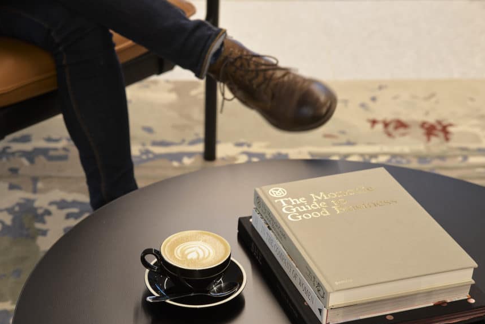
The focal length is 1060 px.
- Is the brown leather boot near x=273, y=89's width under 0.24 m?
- yep
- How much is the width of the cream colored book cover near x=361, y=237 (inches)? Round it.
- 7 in
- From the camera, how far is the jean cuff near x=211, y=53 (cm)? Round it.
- The jean cuff near x=211, y=53 sits about 196 cm away.
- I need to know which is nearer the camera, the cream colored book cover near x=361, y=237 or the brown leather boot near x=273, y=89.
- The cream colored book cover is the nearer one.
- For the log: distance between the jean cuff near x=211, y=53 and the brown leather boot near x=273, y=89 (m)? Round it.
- Around 0.14 m.
